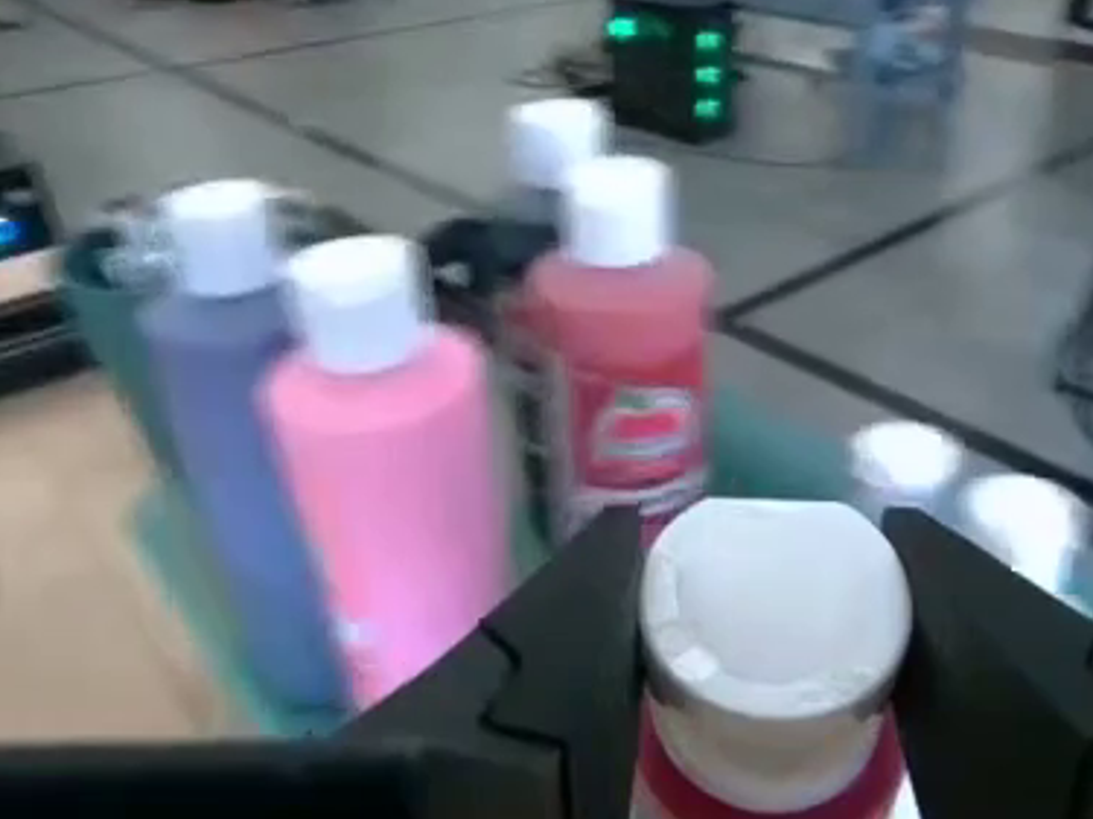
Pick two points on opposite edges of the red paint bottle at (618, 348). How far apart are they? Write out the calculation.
Actual size ≈ 4.4 cm
Edge pixels: (544, 346), (704, 351)
Size in the image = sqrt((704 - 544)^2 + (351 - 346)^2) = 160 px
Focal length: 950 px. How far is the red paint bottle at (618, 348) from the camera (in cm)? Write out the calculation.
Distance = focal length * actual size / size in the image = 950 * 4.4 / 160 = 26.1 cm
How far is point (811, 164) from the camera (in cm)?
325.0
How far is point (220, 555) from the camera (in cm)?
27.7
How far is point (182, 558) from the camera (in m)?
0.279
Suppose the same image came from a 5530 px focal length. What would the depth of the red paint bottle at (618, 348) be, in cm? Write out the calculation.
Distance = focal length * actual size / size in the image = 5530 * 4.4 / 160 = 152.1 cm
